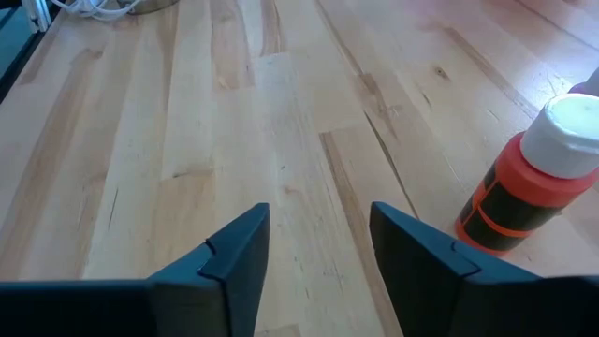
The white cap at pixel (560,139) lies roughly 0.089 m from the fingertips.
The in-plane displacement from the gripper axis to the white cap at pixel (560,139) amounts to 0.085 m to the right and 0.026 m up.
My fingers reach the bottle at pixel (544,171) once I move 0.088 m to the right, 0.011 m up and 0.016 m forward.
